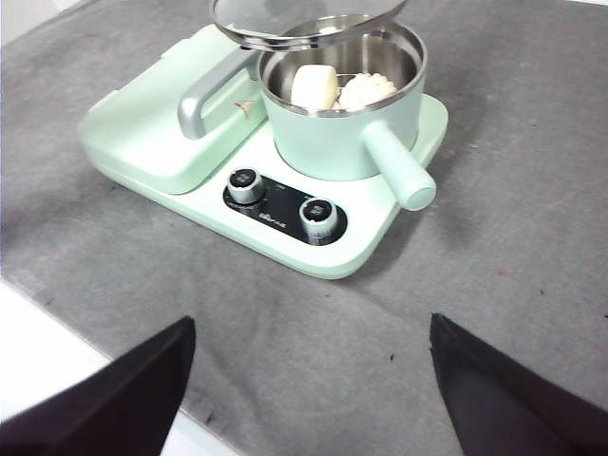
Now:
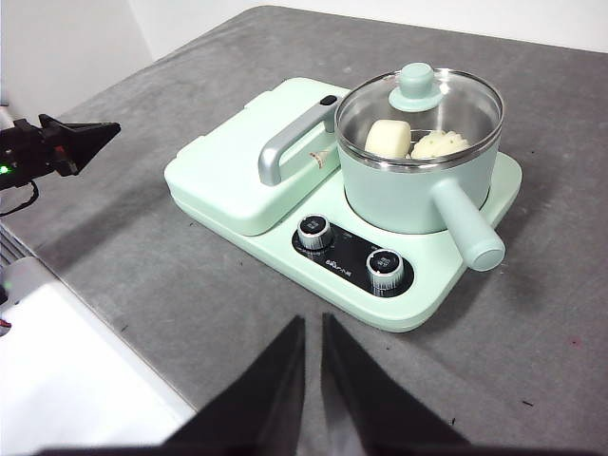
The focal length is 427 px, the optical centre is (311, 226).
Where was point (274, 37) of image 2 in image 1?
out of view
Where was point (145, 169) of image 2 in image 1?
[57, 132]
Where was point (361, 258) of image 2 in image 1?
[294, 209]
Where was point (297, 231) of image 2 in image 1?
[227, 186]
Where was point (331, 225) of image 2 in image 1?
[261, 177]
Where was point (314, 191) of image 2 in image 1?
[244, 144]
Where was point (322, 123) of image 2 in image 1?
[245, 70]
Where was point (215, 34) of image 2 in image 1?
out of view
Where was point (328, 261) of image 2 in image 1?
[261, 215]
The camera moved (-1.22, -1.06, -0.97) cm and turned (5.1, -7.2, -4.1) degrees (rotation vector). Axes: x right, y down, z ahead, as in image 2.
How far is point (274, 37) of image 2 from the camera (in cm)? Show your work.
Same point in image 1: out of view, so can't triangulate
Depth by eye ≈ 94.0 cm
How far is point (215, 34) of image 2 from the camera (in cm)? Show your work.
Same point in image 1: out of view, so can't triangulate
Depth by eye ≈ 100.3 cm
